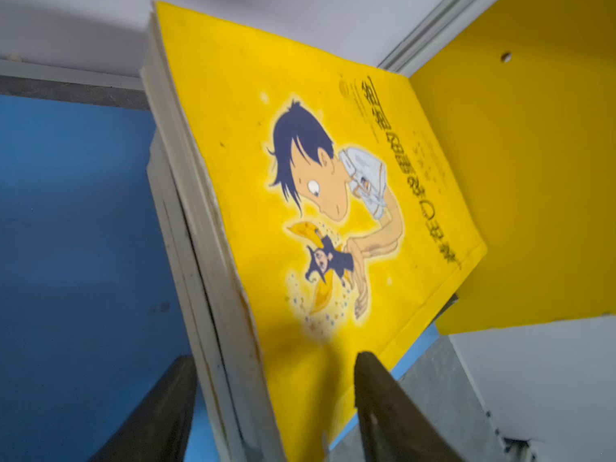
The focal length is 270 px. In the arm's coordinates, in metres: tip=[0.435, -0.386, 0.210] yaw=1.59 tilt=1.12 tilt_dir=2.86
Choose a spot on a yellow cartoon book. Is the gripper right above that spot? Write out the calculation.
Yellow cartoon book: pixel (323, 242)
Where the gripper would land: (267, 373)
Offset right in the image ≈ 0.016 m
Offset up in the image ≈ 0.044 m
Image right, in the arm's axes = (cos(yaw), sin(yaw)) = (cos(1.59), sin(1.59)) = (-0.019, 1.000)
Image up, in the arm's axes = (-sin(yaw), cos(yaw)) = (-1.000, -0.019)
Move = offset right × image right + offset up × image up = 0.016 × (-0.019, 1.000) + 0.044 × (-1.000, -0.019) = (-0.044, 0.015) m
Goal = tip + move = (0.435, -0.386) + (-0.044, 0.015) = (0.391, -0.371) m
Length of the move = √((-0.044)² + 0.015²) = 0.046 m
Lined up (within 0.02 m)? 0.046 ≥ 0.02, so no
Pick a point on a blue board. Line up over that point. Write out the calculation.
Blue board: pixel (31, 332)
Where the gripper would land: (267, 373)
Offset right in the image ≈ -0.074 m
Offset up in the image ≈ 0.013 m
Image right, in the arm's axes = (cos(yaw), sin(yaw)) = (cos(1.59), sin(1.59)) = (-0.019, 1.000)
Image up, in the arm's axes = (-sin(yaw), cos(yaw)) = (-1.000, -0.019)
Move = offset right × image right + offset up × image up = -0.074 × (-0.019, 1.000) + 0.013 × (-1.000, -0.019) = (-0.012, -0.074) m
Goal = tip + move = (0.435, -0.386) + (-0.012, -0.074) = (0.423, -0.460) m
Length of the move = √((-0.012)² + (-0.074)²) = 0.075 m
Already lined up (within 0.02 m)? 0.075 ≥ 0.02, so no
